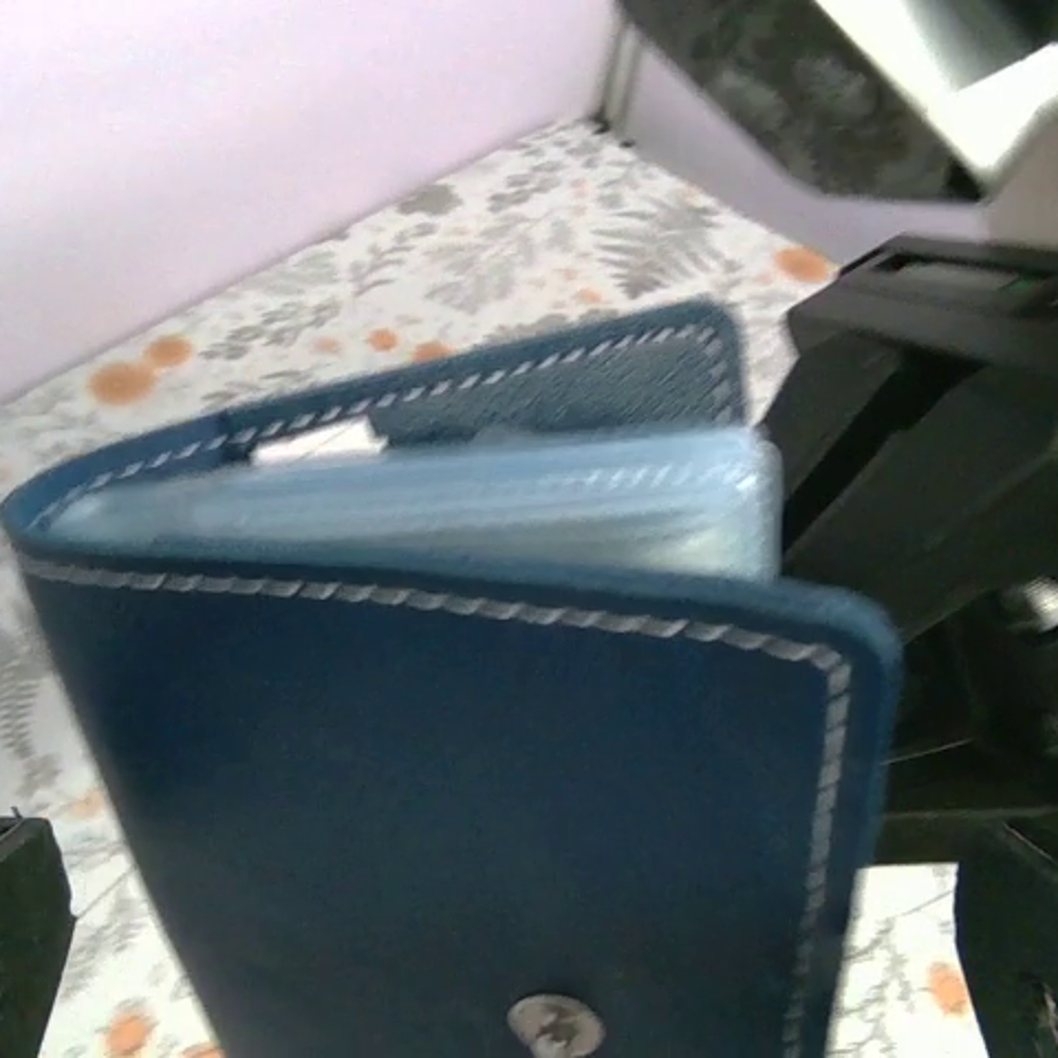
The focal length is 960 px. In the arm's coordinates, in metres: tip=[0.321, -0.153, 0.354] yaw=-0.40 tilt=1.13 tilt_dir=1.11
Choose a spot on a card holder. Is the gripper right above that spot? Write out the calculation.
Card holder: pixel (483, 772)
Where the gripper would land: (513, 871)
Offset right in the picture ≈ -0.005 m
Offset up in the picture ≈ 0.001 m
Picture right, in the arm's axes = (cos(yaw), sin(yaw)) = (cos(-0.40), sin(-0.40)) = (0.921, -0.389)
Picture up, in the arm's axes = (-sin(yaw), cos(yaw)) = (0.389, 0.921)
Move = offset right × picture right + offset up × picture up = -0.005 × (0.921, -0.389) + 0.001 × (0.389, 0.921) = (-0.004, 0.003) m
Target = tip + move = (0.321, -0.153) + (-0.004, 0.003) = (0.317, -0.150) m
Length of the move = √((-0.004)² + 0.003²) = 0.005 m
Lined up (within 0.02 m)? 0.005 < 0.02, so yes
